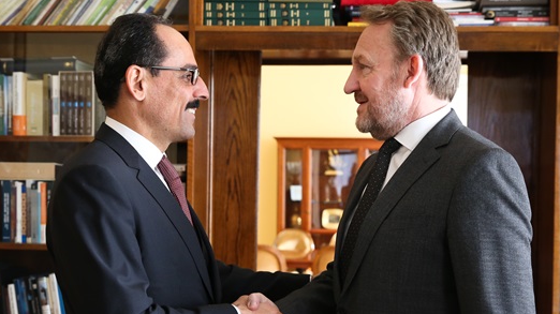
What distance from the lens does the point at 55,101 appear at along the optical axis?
3.46 m

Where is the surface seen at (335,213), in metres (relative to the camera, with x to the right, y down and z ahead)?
(0.44, 0.45, 6.44)

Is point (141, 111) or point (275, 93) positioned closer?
point (141, 111)

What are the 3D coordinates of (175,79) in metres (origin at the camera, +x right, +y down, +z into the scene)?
(-0.28, -0.21, 2.18)

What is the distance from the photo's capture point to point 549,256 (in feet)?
10.7

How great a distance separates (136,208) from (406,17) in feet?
2.73

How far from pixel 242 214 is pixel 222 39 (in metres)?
0.78

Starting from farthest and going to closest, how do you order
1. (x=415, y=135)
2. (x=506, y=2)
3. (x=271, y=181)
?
(x=271, y=181)
(x=506, y=2)
(x=415, y=135)

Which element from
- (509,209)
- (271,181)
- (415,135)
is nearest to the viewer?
(509,209)

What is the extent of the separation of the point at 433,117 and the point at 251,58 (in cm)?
159

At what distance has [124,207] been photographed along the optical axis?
1883mm

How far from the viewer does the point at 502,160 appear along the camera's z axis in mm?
1784

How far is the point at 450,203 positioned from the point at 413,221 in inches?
4.0

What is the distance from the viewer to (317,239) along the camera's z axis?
231 inches

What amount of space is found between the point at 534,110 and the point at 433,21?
1.58 meters

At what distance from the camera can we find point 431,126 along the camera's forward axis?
2.05 meters

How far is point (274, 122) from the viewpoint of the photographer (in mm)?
7439

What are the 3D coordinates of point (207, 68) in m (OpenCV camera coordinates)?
(-0.31, -0.38, 3.46)

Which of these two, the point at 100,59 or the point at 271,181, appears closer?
the point at 100,59

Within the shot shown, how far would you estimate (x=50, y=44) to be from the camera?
3.47 m

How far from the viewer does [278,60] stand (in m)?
3.65

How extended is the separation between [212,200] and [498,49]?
1356mm

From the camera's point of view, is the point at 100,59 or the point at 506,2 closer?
the point at 100,59
